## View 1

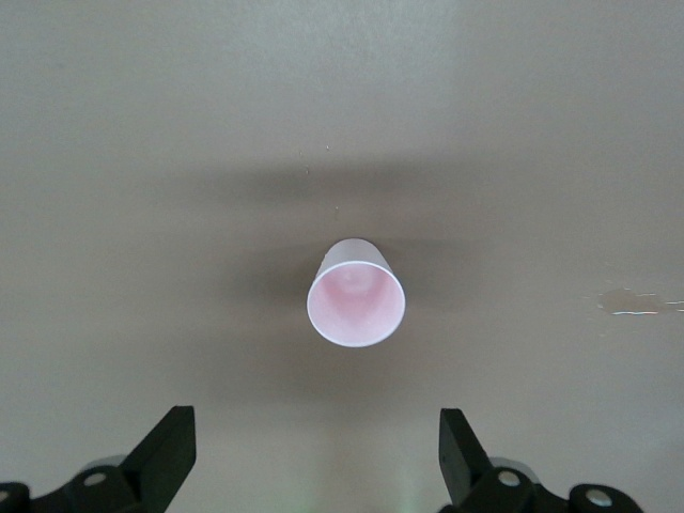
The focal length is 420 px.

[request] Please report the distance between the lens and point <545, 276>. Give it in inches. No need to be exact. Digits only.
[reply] 16
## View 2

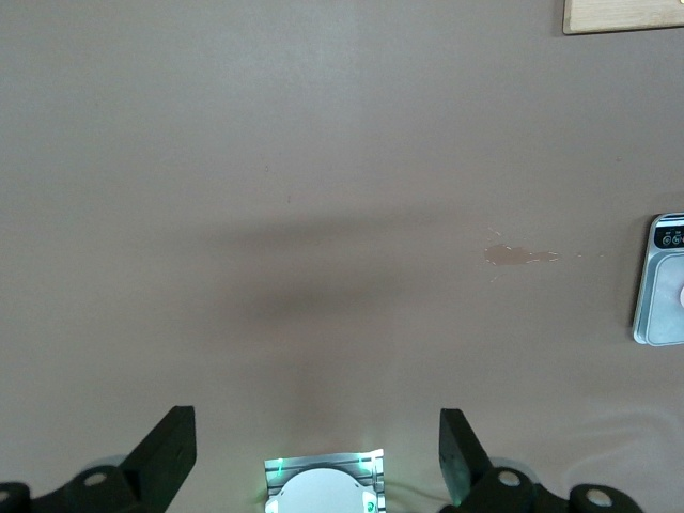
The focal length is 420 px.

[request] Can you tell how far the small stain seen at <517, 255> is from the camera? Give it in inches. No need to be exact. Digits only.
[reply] 23
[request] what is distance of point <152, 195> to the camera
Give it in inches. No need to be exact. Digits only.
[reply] 21
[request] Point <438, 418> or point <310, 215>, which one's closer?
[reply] point <310, 215>
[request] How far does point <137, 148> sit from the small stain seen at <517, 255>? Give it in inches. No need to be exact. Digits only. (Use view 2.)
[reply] 21
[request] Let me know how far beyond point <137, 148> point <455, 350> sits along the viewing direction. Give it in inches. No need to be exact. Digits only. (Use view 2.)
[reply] 5
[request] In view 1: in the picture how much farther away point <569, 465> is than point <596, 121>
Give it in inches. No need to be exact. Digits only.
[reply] 6
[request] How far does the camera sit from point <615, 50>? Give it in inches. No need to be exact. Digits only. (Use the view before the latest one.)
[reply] 13
